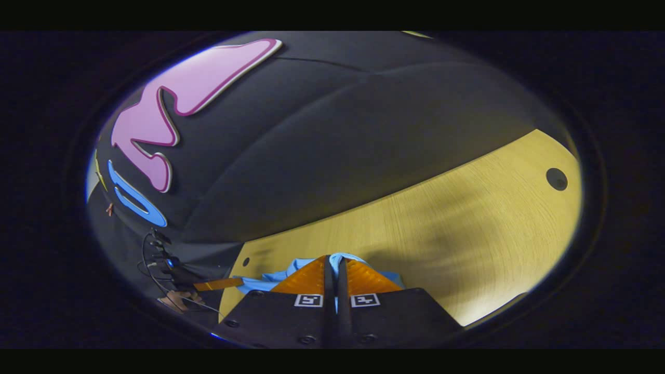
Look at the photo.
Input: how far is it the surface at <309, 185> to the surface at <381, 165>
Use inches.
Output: Approx. 4.8 inches.
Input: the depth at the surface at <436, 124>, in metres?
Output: Approx. 0.186 metres.
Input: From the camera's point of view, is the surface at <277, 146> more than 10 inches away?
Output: No.
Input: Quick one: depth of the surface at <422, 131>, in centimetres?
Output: Approx. 19.7 centimetres.
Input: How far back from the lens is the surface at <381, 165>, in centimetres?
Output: Approx. 25.1 centimetres.
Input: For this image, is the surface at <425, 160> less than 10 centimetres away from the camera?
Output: No.
